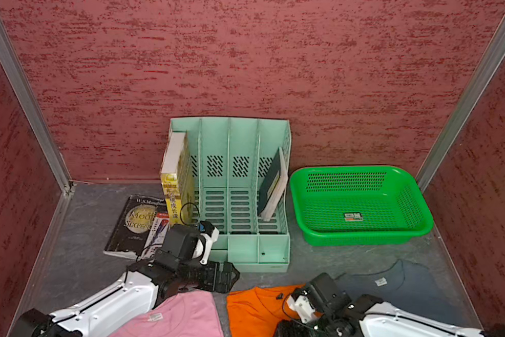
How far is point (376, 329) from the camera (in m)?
0.596
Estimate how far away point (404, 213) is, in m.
1.122
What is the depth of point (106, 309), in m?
0.527
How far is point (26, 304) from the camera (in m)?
1.000
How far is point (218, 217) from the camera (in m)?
1.149
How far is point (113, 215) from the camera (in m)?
1.145
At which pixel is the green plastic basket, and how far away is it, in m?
(332, 206), 1.171 m
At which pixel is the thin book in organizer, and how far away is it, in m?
(273, 188), 1.031 m
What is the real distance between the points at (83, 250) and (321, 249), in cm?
68.5
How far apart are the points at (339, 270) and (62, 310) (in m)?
0.751
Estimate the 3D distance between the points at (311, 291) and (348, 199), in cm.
53.3
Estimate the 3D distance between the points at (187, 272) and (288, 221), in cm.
38.7
